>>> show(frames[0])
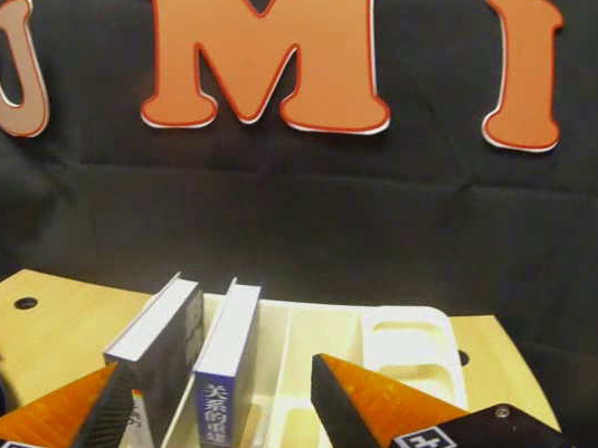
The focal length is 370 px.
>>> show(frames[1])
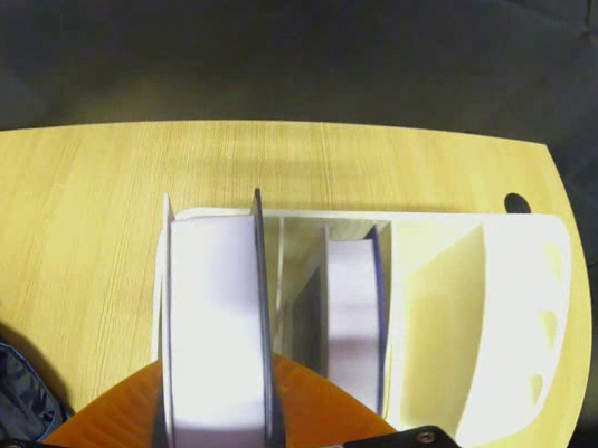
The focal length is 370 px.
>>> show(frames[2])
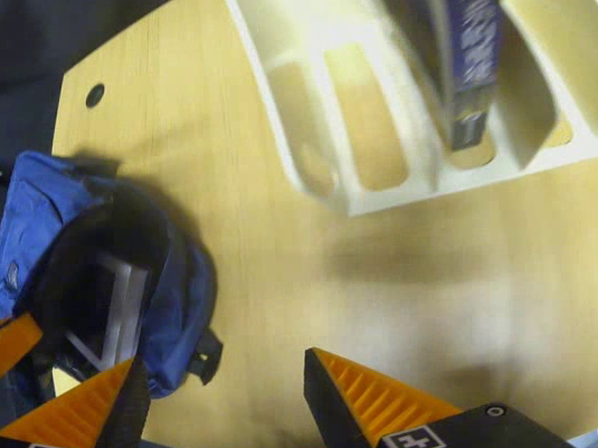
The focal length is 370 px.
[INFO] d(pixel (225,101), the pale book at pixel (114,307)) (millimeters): 312
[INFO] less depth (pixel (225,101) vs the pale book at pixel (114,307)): pale book at pixel (114,307)
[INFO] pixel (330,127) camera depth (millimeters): 343
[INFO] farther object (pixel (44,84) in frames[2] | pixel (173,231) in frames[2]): pixel (44,84) in frames[2]
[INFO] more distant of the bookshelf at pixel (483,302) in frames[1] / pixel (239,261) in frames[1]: bookshelf at pixel (483,302) in frames[1]
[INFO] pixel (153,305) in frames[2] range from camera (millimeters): 335
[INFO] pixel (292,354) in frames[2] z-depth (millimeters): 348
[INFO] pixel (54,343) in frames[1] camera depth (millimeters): 348
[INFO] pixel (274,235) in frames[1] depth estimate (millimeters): 274
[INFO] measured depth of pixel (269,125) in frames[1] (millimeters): 527
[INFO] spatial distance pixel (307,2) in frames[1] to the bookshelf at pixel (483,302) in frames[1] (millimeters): 323
